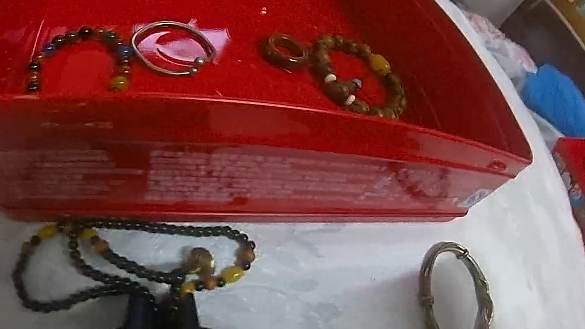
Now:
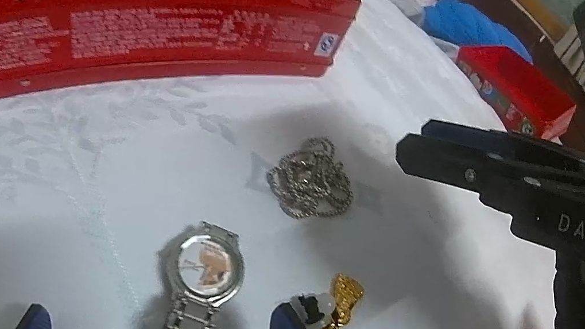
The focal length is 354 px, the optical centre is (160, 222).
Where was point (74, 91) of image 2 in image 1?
[140, 235]
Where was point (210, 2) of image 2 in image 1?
[377, 157]
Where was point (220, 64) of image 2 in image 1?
[348, 215]
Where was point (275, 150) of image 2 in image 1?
out of view
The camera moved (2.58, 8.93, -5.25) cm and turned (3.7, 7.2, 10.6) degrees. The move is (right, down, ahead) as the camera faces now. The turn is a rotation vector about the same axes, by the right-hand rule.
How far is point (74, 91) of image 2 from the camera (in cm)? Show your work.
Same point in image 1: (140, 235)
Lens distortion: too large to triangulate
Depth by eye ~ 18.3 cm
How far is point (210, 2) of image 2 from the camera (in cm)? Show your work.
Same point in image 1: (377, 157)
Lens distortion: too large to triangulate
Depth by eye ~ 15.7 cm
